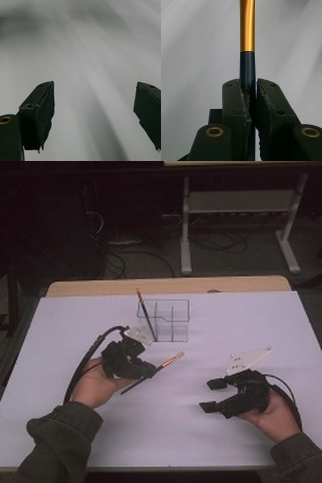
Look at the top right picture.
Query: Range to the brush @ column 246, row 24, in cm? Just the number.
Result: 9.2
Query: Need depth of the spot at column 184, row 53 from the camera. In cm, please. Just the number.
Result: 19.5
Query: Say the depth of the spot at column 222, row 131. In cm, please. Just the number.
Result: 6.8
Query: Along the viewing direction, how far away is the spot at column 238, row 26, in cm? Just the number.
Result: 21.0
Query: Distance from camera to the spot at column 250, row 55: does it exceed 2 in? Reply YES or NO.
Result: YES.
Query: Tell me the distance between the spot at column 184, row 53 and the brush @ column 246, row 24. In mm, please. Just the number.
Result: 115
